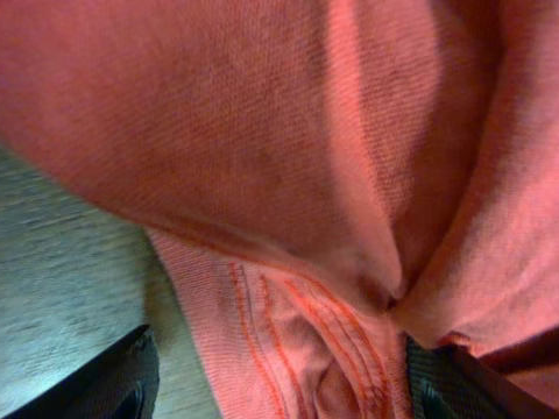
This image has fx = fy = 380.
Lining my fingers up with the shirt seen at 379,175 takes a sideways move of 0.022 m right.
The distance from the camera to the shirt seen at 379,175 is 0.085 m.
For the jaws to point directly at the shirt seen at 379,175, the camera frame direction is up.
